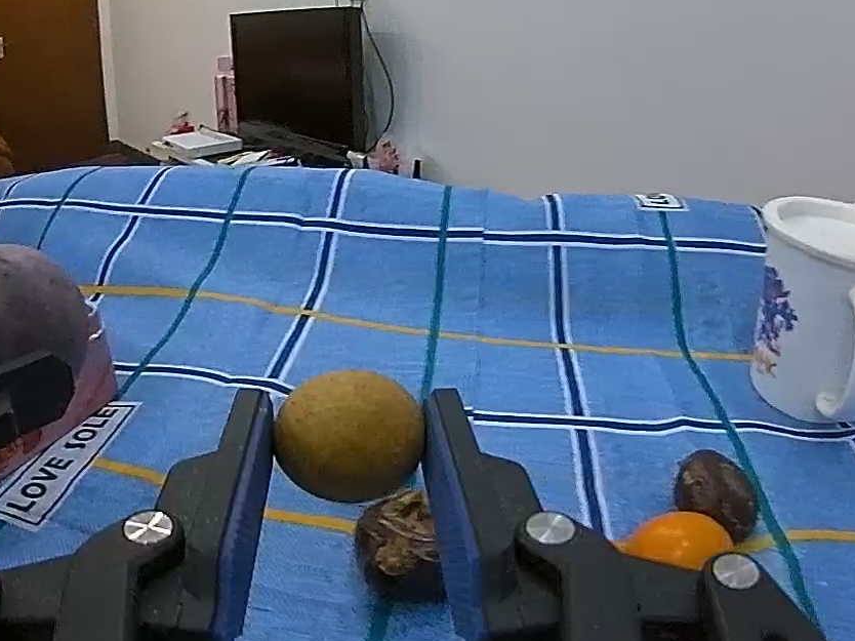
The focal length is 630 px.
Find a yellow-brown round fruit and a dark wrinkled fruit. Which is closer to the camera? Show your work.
Yellow-brown round fruit: pixel (348, 438), depth ≈ 10.5 cm
Dark wrinkled fruit: pixel (713, 485), depth ≈ 19.1 cm
Depths: 10.5 < 19.1
Closer to the camera: yellow-brown round fruit
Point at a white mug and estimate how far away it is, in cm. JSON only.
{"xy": [844, 267], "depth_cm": 21.8}
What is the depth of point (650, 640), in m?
0.059
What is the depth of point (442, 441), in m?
0.098
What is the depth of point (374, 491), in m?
0.108
